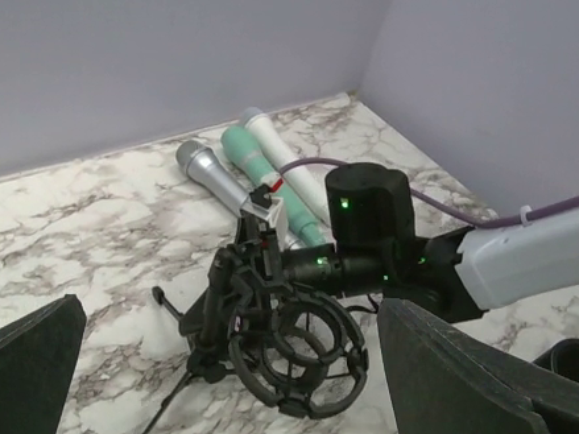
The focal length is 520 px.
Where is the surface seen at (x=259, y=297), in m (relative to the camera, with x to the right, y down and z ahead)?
(-0.022, 0.057, 0.365)

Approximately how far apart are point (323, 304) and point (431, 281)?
0.119 meters

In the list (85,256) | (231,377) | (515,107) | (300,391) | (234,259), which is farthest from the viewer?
(515,107)

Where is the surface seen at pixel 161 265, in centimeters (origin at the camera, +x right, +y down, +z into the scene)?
(-15.0, 5.7, 59.5)

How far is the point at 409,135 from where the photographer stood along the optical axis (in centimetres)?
97.8

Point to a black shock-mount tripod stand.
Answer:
(294,346)

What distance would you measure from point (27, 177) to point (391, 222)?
46.8cm

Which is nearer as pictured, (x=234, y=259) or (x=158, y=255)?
(x=234, y=259)

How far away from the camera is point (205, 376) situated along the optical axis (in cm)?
45.8

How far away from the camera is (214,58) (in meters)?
0.742

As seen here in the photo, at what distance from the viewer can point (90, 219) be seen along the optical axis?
2.028 ft

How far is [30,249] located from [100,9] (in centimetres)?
28.3

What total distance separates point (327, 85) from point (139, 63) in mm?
400

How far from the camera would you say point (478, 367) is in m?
0.093

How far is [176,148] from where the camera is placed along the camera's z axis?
758 mm

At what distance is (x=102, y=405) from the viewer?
46.0 cm

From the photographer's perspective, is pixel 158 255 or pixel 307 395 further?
pixel 158 255

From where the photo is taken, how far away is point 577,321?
71.1 cm
